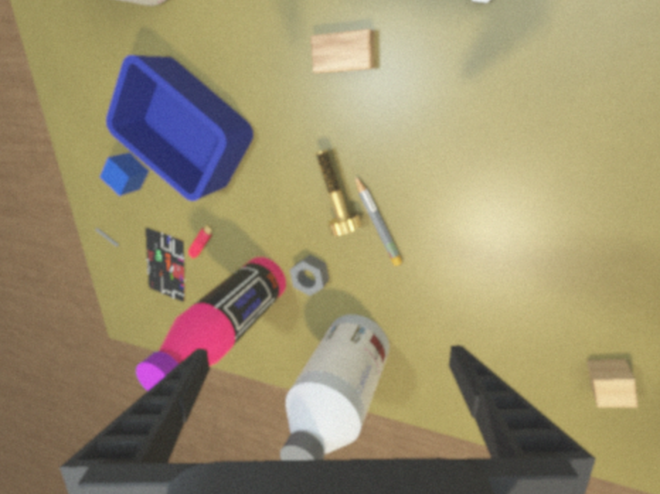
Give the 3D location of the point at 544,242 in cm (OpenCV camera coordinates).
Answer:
(16.6, -0.3, 29.8)

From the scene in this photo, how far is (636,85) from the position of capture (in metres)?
0.241

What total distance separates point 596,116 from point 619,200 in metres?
0.061

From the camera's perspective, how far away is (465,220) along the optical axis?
0.313m

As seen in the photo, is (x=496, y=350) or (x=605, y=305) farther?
(x=496, y=350)

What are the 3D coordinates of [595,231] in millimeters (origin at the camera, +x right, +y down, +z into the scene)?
(195, -11, 282)

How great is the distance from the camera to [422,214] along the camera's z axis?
0.324 m

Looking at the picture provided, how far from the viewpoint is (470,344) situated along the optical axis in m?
0.356

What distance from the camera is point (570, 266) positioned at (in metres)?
0.298

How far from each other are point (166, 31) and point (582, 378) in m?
0.472

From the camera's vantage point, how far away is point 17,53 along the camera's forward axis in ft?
4.278

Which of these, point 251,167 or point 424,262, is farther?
point 251,167

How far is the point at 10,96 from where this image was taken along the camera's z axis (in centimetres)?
139.7

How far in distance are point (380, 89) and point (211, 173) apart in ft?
0.511

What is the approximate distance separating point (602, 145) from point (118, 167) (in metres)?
0.417

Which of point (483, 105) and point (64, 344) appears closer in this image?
point (483, 105)

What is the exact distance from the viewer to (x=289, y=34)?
0.306 metres
